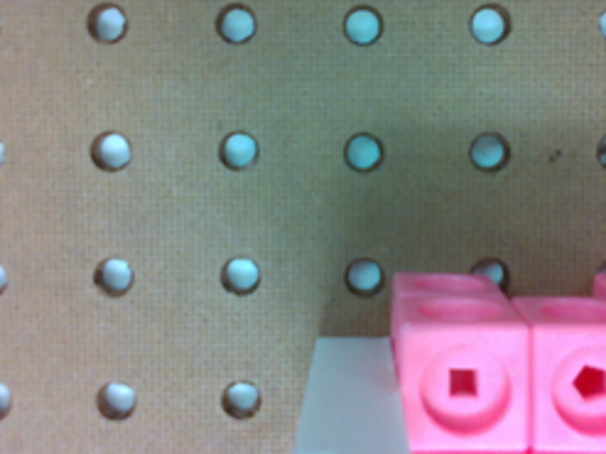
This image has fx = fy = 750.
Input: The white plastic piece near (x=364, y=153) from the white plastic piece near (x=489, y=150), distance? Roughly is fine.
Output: Looks like 25 millimetres.
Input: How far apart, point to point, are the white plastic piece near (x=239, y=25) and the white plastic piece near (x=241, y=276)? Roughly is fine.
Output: About 51 millimetres apart.
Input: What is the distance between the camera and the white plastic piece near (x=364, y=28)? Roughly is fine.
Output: That's 151 millimetres.
